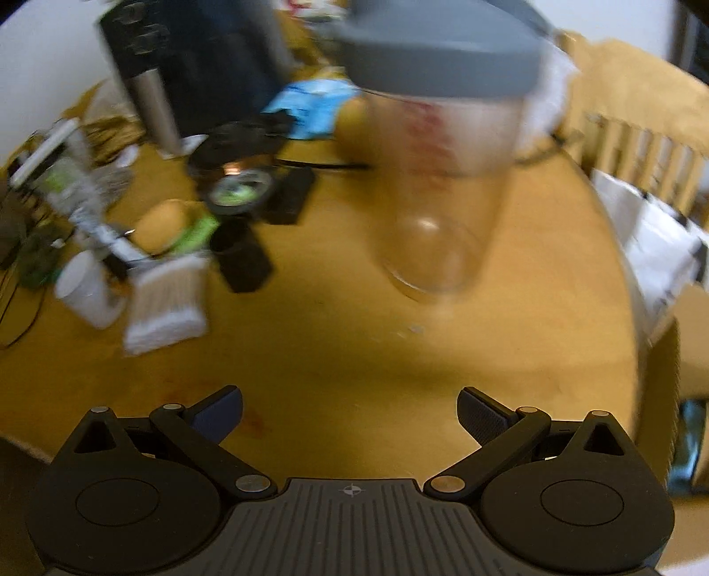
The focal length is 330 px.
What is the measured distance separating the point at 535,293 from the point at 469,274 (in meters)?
0.061

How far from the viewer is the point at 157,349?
23.4 centimetres

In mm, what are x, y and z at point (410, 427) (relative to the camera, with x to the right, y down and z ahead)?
(31, 71, 185)

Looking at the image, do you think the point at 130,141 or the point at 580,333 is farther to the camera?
the point at 130,141

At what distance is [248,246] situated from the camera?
22.3cm

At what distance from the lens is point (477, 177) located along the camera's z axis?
13.5 cm

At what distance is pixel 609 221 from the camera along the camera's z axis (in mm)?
246

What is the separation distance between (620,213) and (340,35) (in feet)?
1.340

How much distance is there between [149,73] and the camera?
0.891 feet

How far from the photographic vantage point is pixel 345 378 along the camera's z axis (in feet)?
0.675

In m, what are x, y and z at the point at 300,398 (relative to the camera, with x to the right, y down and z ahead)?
(-0.036, 0.058, 0.202)

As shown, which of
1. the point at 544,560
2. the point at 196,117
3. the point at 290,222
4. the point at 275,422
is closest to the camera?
the point at 544,560

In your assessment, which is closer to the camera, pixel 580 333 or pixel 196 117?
pixel 580 333

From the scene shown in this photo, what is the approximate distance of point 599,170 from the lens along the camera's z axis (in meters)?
0.349

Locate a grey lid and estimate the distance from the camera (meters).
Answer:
[443,53], 0.080 meters

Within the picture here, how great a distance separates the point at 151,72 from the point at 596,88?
1.809 feet

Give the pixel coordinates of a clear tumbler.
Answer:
(439, 186)

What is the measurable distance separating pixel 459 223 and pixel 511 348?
0.304 ft

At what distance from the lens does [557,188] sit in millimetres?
272
